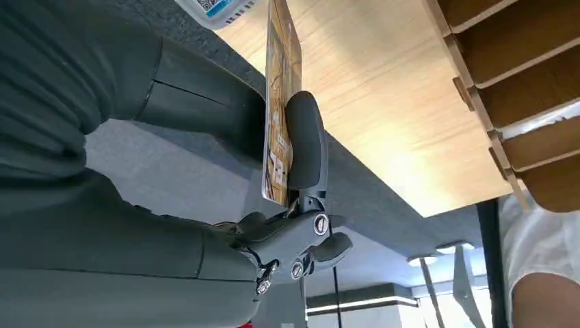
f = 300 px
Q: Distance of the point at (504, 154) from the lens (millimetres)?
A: 144 millimetres.
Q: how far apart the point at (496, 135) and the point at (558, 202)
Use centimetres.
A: 5.4 centimetres.
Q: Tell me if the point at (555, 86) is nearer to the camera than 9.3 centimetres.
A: No.
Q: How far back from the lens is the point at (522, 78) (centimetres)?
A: 14.0 centimetres.
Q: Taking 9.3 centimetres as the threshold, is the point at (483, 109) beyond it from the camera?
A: Yes.
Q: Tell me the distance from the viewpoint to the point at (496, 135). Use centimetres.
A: 14.1 centimetres.
